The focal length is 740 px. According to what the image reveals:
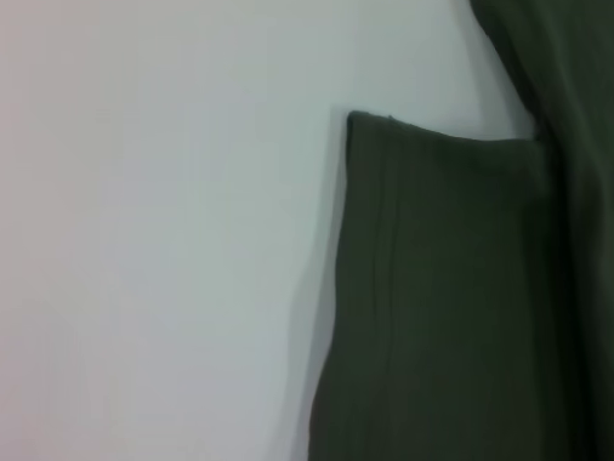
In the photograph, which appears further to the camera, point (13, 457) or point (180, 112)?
point (180, 112)

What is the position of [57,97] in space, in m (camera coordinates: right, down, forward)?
(-0.069, -0.037, 0.208)

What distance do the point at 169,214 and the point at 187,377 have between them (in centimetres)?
4.6

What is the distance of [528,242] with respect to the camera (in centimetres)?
25.8

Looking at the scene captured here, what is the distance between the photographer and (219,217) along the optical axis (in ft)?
0.704

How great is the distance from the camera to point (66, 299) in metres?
0.190

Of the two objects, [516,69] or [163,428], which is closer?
[163,428]

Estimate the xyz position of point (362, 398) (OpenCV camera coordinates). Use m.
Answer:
(0.016, 0.049, 0.213)

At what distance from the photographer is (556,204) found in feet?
0.870

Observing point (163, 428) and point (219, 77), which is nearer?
point (163, 428)

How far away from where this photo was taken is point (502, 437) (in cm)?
22.7

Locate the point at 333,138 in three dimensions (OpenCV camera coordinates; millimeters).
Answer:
(8, -30, 241)

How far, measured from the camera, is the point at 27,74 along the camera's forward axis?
207mm

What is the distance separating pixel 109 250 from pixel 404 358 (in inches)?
3.60

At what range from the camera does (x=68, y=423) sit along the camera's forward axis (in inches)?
7.08

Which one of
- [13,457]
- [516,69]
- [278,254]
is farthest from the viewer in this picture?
[516,69]

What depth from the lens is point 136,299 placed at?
7.75 inches

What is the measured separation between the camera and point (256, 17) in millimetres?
245

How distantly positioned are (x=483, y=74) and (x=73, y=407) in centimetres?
18.7

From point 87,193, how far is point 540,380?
152 mm

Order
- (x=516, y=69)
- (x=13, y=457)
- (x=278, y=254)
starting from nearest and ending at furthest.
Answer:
(x=13, y=457)
(x=278, y=254)
(x=516, y=69)

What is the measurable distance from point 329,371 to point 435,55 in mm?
128

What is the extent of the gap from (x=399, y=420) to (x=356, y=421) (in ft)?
0.047
